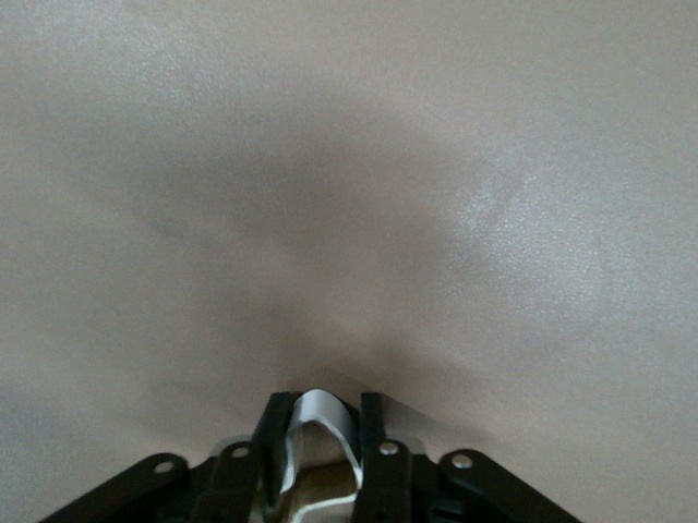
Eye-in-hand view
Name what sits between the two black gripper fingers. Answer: A curved, pale silvery strip
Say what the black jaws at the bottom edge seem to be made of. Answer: They seem to be made of black plastic or coated metal.
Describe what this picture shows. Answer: A black gripper with a curved, silvery strip between its fingers is seen against a plain, pale, slightly shiny surface with soft shadows.
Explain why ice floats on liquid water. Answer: Ice floats because water expands as it freezes, making ice less dense than liquid water.
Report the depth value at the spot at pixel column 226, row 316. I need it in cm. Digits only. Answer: 15.2
